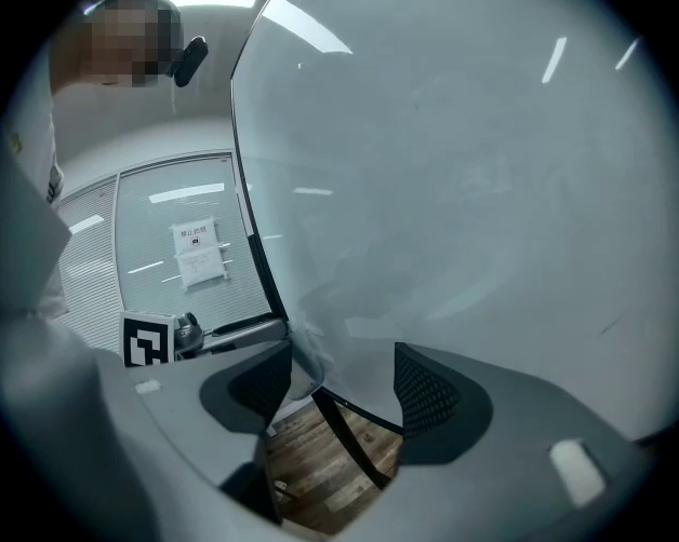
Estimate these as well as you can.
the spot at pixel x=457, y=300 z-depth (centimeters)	7.8
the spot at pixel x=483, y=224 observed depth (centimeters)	5.9
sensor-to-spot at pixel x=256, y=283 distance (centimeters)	118.2
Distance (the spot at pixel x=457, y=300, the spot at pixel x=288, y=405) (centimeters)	163.0
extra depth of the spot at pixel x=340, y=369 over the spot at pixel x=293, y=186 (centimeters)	4.0
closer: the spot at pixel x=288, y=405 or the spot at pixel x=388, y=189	spot at pixel x=388, y=189
